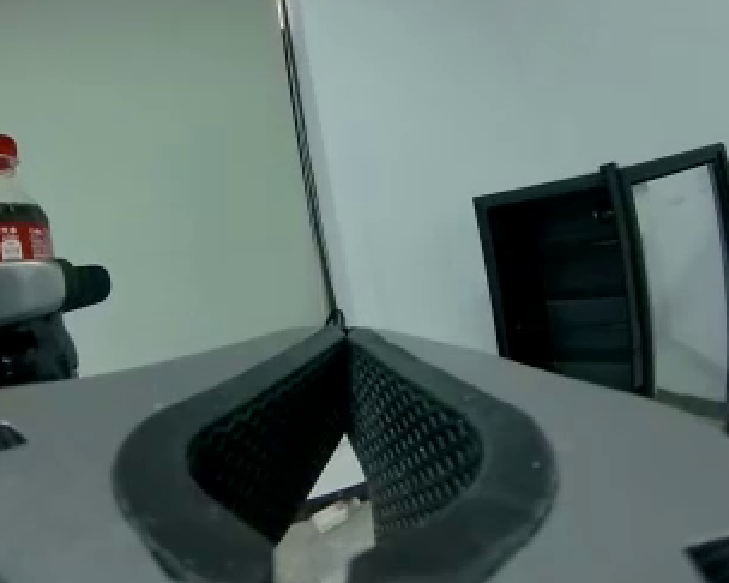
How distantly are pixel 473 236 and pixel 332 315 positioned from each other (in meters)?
0.640

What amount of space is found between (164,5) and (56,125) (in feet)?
2.199

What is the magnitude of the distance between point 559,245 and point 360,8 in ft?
3.816

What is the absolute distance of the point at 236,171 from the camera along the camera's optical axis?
4.244 ft

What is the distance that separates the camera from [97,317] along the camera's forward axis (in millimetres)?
1228

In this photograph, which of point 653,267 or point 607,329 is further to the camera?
point 607,329

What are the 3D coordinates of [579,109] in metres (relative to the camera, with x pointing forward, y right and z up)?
(1.257, 0.918, 0.690)

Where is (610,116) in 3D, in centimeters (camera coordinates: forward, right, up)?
(115.6, 98.3, 60.6)

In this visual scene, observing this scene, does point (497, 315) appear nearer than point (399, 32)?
Yes

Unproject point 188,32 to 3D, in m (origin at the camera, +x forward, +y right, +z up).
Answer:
(1.103, -0.731, 0.997)

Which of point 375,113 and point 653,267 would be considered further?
point 375,113

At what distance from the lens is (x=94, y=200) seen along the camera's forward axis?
1.142m

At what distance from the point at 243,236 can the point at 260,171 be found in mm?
262

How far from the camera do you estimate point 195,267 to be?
1.316 m

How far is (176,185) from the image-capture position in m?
1.232

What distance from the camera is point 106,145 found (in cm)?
111.0

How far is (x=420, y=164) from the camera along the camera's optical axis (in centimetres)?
131.1

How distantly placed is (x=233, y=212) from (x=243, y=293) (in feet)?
1.039

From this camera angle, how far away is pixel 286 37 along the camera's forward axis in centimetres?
122.8

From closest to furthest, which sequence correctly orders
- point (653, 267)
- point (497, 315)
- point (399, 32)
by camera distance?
point (653, 267), point (497, 315), point (399, 32)

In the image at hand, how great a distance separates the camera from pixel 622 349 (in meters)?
1.020

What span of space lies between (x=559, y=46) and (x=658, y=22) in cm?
43.7

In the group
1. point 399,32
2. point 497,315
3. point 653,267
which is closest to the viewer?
point 653,267
